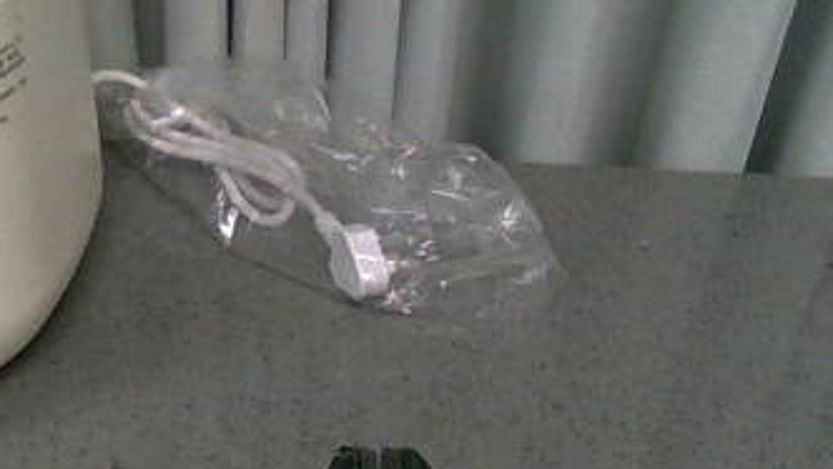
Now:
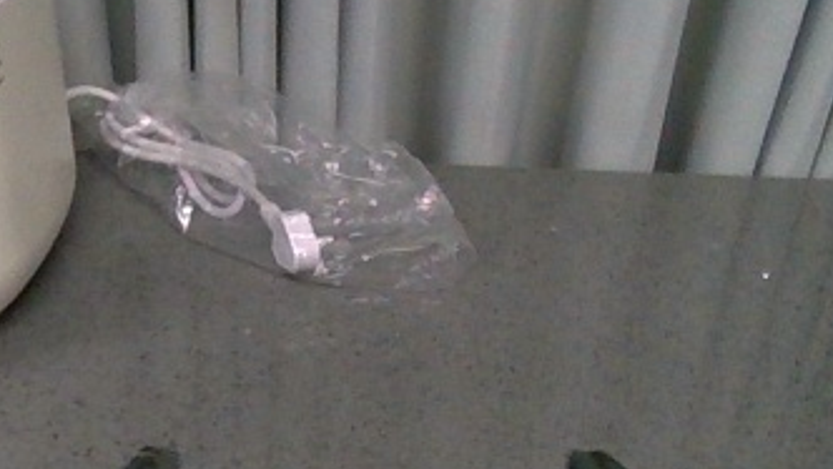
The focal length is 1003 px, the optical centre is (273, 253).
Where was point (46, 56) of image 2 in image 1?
[73, 46]
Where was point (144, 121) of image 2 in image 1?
[176, 112]
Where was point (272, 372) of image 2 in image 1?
[342, 427]
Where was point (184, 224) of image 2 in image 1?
[226, 235]
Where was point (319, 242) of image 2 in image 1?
[390, 265]
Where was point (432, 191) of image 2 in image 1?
[517, 205]
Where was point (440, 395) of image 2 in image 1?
[542, 457]
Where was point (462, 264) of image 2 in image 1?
[550, 288]
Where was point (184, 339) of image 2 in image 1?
[235, 383]
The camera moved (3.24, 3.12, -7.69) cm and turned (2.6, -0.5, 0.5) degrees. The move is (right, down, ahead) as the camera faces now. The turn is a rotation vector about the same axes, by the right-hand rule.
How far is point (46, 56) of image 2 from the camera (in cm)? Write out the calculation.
In image 1: (73, 46)
Lens distortion: small
Without the rotation = (73, 46) rotated by (-2.6, 0.5, -0.5) degrees = (82, 95)
Disparity in y = 95 - 56 = 39 px
Pixels from centre = 95 - 253 = -158 px
Depth = (focal length × move down - pixels from centre × move ahead) / disparity = (1003 × 3.12 - (-158) × (-7.69)) / 39 = (3129.36 - 1215.02) / 39 = 1914.34 / 39 = 49.1 cm
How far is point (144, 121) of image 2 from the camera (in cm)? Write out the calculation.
In image 1: (176, 112)
Lens distortion: small
Without the rotation = (176, 112) rotated by (-2.6, 0.5, -0.5) degrees = (184, 159)
Disparity in x = 184 - 144 = 40 px
Pixels from centre = 184 - 273 = -89 px
Depth = (focal length × move right - pixels from centre × move ahead) / disparity = (1003 × 3.24 - (-89) × (-7.69)) / 40 = (3249.72 - 684.41) / 40 = 2565.31 / 40 = 64.1 cm
